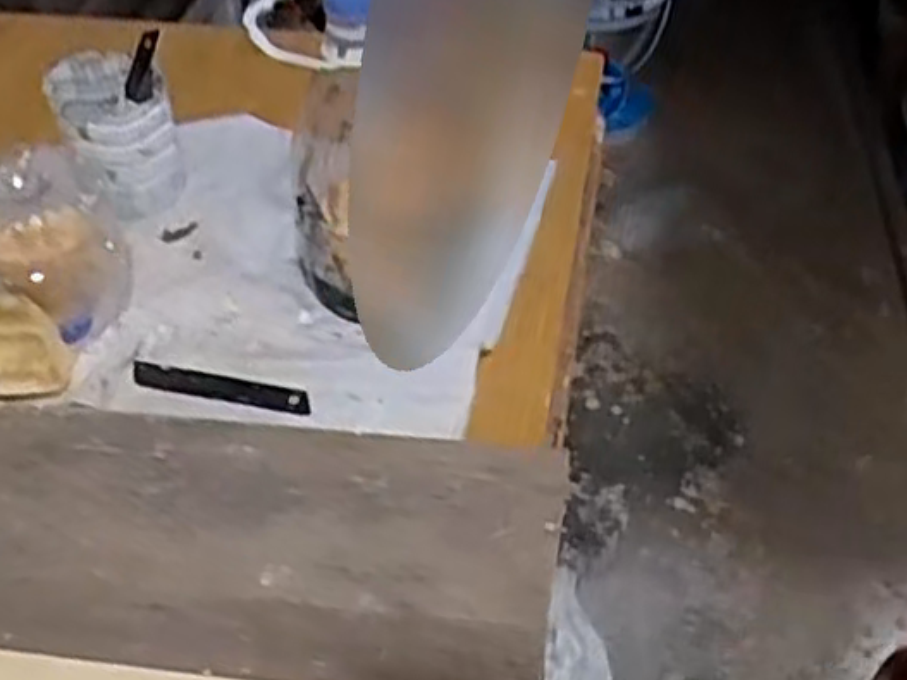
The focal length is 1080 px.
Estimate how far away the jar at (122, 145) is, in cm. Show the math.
Opposite edges: (94, 51), (143, 219)
Actual size: about 10.4 cm
Apparent size = sqrt((143 - 94)^2 + (219 - 51)^2) = 175 px
Depth = focal length * actual size / apparent size = 1080 * 10.4 / 175 = 64.2 cm
